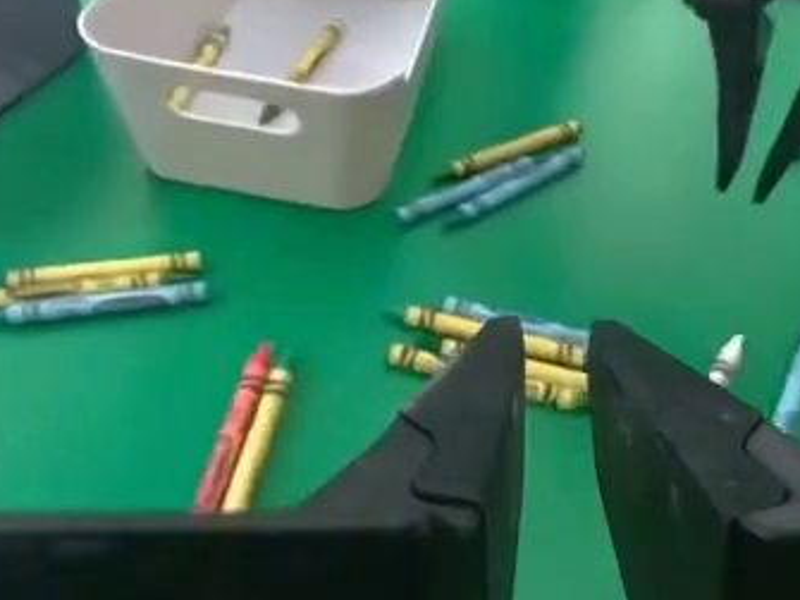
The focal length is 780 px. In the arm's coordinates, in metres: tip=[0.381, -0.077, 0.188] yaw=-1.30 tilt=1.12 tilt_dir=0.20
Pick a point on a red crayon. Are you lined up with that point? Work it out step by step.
Red crayon: at (259, 364)
Where the gripper would land if lowered straight down: below the image
Offset right in the image ≈ -0.077 m
Offset up in the image ≈ 0.110 m
Image right, in the arm's axes = (cos(yaw), sin(yaw)) = (cos(-1.30), sin(-1.30)) = (0.267, -0.964)
Image up, in the arm's axes = (-sin(yaw), cos(yaw)) = (0.964, 0.267)
Move = offset right · image right + offset up · image up = -0.077 · (0.267, -0.964) + 0.110 · (0.964, 0.267) = (0.085, 0.104) m
Goal = tip + move = (0.381, -0.077) + (0.085, 0.104) = (0.466, 0.027) m
Distance to move = √(0.085² + 0.104²) = 0.134 m
Lined up (within 0.02 m)? 0.134 ≥ 0.02, so no
